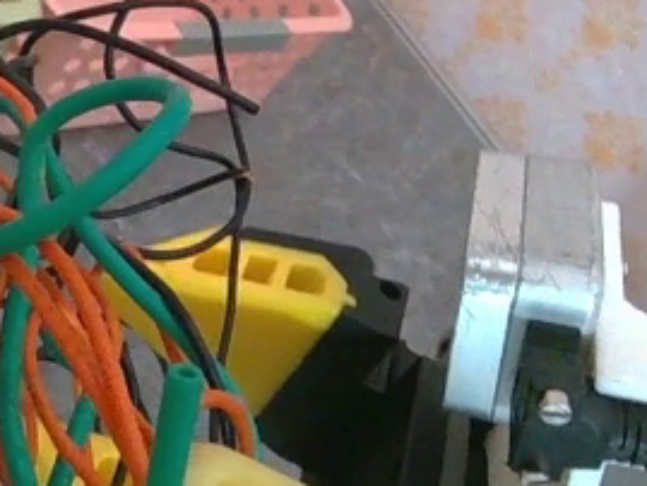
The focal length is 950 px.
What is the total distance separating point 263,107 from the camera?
58.3cm

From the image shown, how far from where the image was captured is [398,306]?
0.248 meters

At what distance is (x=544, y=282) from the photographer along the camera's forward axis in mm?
170

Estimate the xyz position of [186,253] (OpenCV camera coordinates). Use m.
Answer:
(-0.036, 0.003, 0.245)

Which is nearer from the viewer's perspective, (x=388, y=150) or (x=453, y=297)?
(x=453, y=297)

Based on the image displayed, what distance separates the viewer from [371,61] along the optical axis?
70.8cm

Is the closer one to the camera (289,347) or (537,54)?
(289,347)

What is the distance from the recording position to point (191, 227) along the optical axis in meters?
0.476

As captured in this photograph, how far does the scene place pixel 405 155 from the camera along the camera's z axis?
2.138 ft

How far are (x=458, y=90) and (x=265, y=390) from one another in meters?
0.629

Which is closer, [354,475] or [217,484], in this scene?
[217,484]

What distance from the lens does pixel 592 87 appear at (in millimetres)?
786

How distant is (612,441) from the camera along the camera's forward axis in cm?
17.7

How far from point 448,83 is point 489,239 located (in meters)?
0.688

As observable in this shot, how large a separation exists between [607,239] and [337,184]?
39.8cm

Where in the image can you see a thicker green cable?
(82, 169)

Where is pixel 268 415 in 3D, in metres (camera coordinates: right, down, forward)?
(-0.016, 0.046, 0.262)
